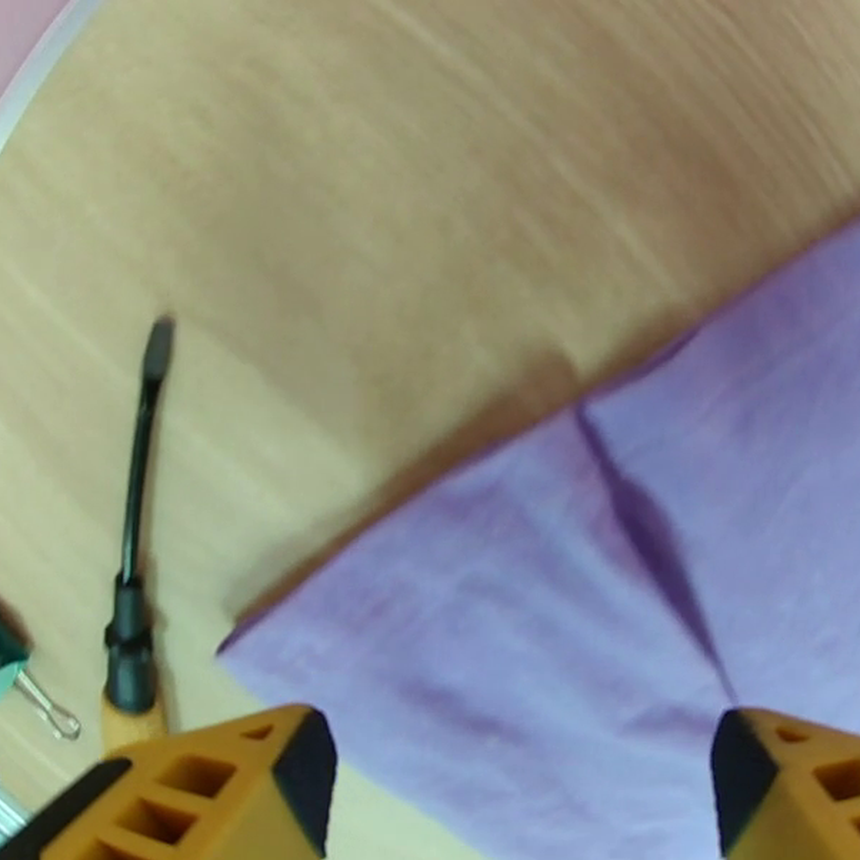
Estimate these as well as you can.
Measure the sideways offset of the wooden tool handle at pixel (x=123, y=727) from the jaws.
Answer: Left: 115 mm.
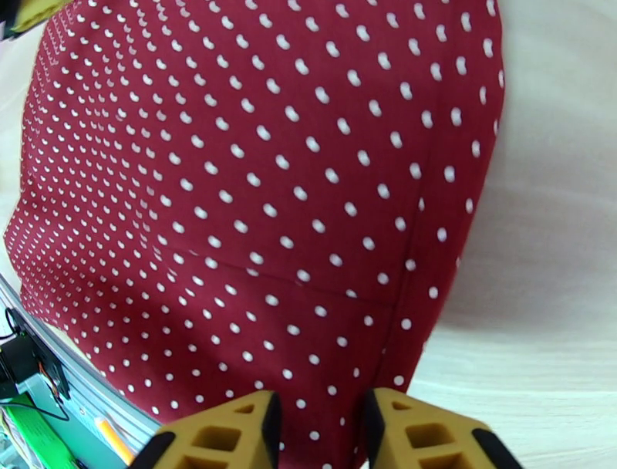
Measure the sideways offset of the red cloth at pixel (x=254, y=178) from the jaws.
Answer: Left: 27 mm.
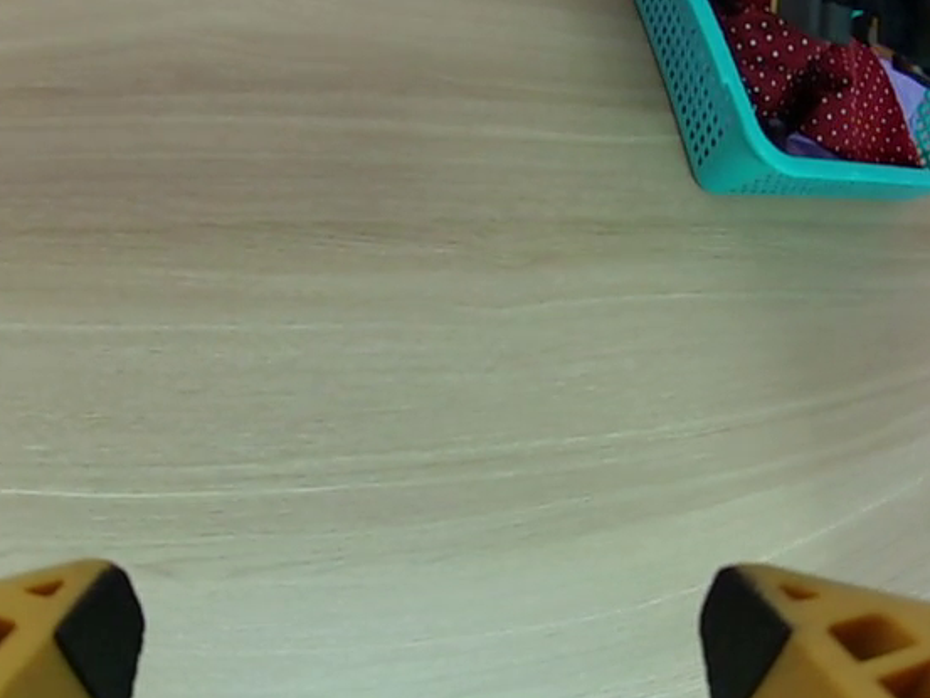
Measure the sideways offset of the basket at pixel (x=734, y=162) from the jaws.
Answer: Right: 208 mm.
